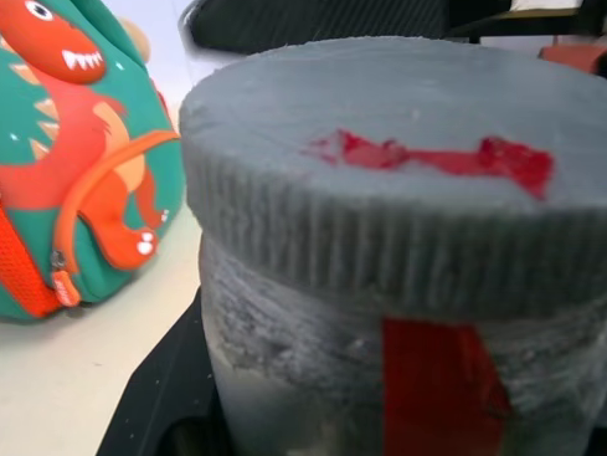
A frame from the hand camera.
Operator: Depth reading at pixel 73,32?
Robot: about 323 mm
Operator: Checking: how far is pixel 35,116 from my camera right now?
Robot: about 293 mm
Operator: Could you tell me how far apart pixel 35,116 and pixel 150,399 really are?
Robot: about 283 mm
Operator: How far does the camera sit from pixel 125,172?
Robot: about 335 mm
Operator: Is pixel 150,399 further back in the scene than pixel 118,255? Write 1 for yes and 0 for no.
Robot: 0
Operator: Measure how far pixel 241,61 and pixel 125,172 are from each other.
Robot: about 288 mm
